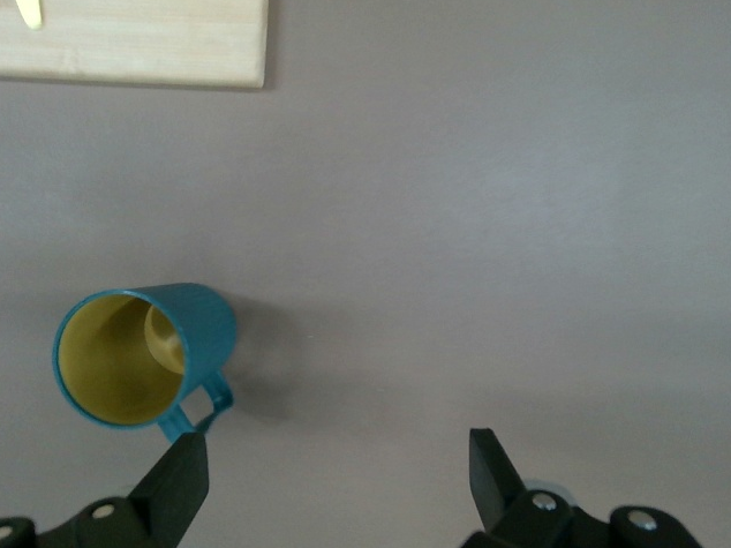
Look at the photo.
I need the actual distance from the point at (515, 393) to the point at (542, 279), not the on-screen one.
[A] 2.1 cm [B] 1.0 cm [C] 8.8 cm [D] 4.3 cm
[C] 8.8 cm
I need the actual distance from the point at (650, 267) to the point at (281, 173), not the on-screen one.
[A] 20.0 cm [B] 28.1 cm
[B] 28.1 cm
I need the actual distance from the point at (302, 495) to the point at (215, 193), not the on-screen one.
[A] 11.7 cm [B] 24.0 cm
[B] 24.0 cm
does the point at (281, 173) sit further than 15 cm away from the lens
[A] Yes [B] No
[A] Yes
How far off is the point at (302, 495) from whoever took this picture?
[A] 16.1 cm [B] 34.3 cm [C] 3.6 cm [D] 7.6 cm
[B] 34.3 cm
Can you tell how far the point at (215, 193) is from the camera?
[A] 66.1 cm [B] 16.9 cm [C] 8.5 cm [D] 33.4 cm
[D] 33.4 cm
i need the depth for the point at (715, 120)
[A] 31.8 cm [B] 14.5 cm [C] 69.9 cm [D] 153.8 cm
[A] 31.8 cm
